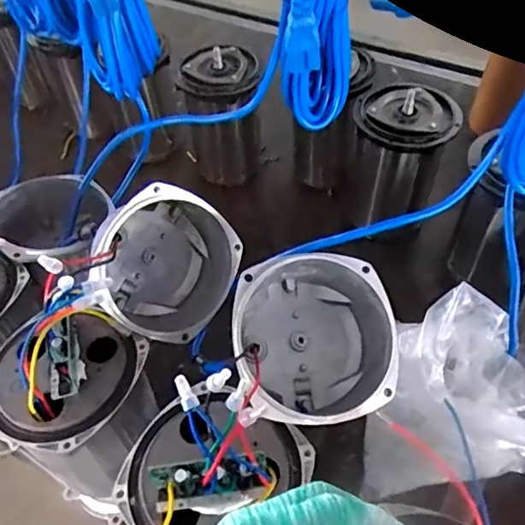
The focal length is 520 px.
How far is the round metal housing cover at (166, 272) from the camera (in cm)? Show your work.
Edge pixels: (209, 203), (119, 323)
Physical span ≈ 14.6 cm
Span in the image = √((209 − 119)² + (323 − 203)²) = 150 px
Distance from the camera = focal length × physical span / span in the image = 520 × 14.6 / 150 = 50.6 cm
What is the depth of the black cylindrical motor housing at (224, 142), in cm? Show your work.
Edge pixels: (217, 45), (216, 184)
Physical span ≈ 23.2 cm
Span in the image = √((217 − 216)² + (184 − 45)²) = 139 px
Distance from the camera = focal length × physical span / span in the image = 520 × 23.2 / 139 = 86.8 cm
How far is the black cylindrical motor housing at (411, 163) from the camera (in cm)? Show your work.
Edge pixels: (403, 82), (403, 214)
Physical span ≈ 19.6 cm
Span in the image = 214 − 82 = 132 px
Distance from the camera = focal length × physical span / span in the image = 520 × 19.6 / 132 = 77.2 cm
